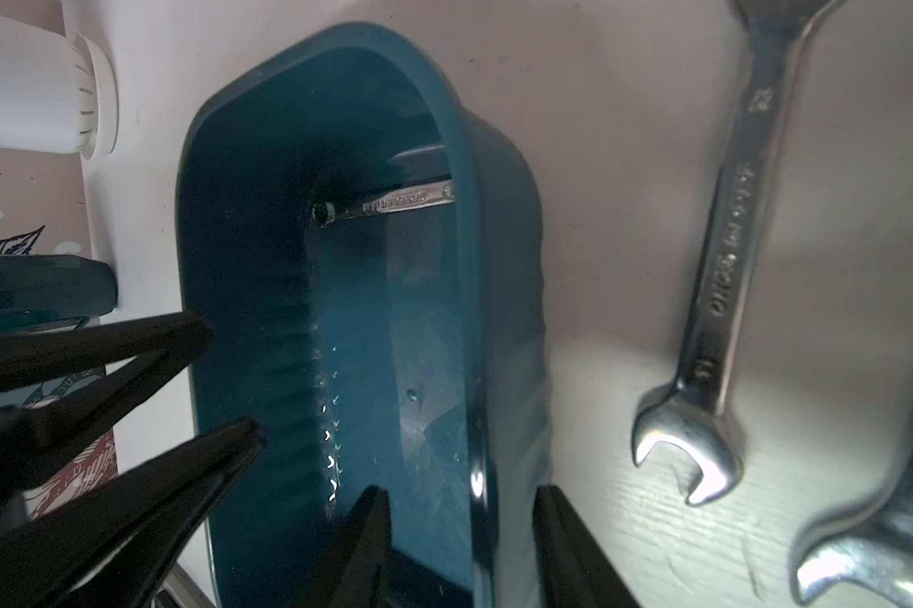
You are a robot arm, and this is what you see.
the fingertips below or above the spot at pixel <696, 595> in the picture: above
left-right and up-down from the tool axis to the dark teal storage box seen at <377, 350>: left 3.9 centimetres, then down 2.3 centimetres
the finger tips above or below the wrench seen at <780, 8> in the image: below
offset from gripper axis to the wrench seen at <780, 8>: right 8.2 centimetres, then up 10.4 centimetres
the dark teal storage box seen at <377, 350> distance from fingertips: 10.4 centimetres
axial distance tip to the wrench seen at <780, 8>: 5.4 centimetres
